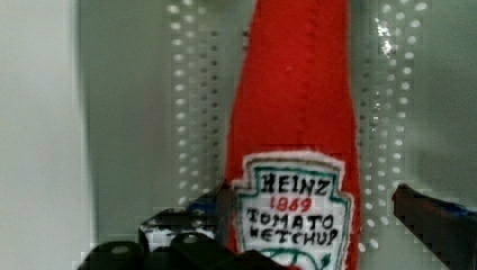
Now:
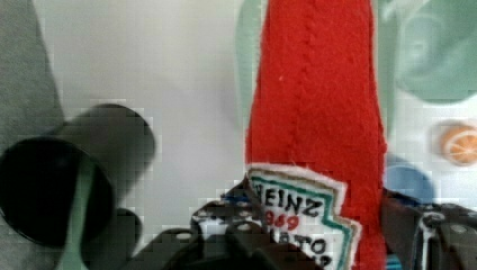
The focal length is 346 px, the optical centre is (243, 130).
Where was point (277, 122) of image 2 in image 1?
moved
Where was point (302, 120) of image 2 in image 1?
moved
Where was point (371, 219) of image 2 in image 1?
moved
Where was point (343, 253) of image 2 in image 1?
moved
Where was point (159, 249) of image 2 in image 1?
on the gripper
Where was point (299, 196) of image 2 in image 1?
moved
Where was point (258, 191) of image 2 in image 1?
on the gripper
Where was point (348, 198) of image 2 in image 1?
moved
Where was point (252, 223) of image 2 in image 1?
on the gripper
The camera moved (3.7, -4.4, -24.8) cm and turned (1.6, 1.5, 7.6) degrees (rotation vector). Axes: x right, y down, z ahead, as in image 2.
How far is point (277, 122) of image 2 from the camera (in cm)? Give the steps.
Match in image 1: it moved, so can't triangulate
Depth ≈ 14.3 cm
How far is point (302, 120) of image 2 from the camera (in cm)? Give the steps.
Match in image 1: it moved, so can't triangulate
Depth ≈ 14.2 cm
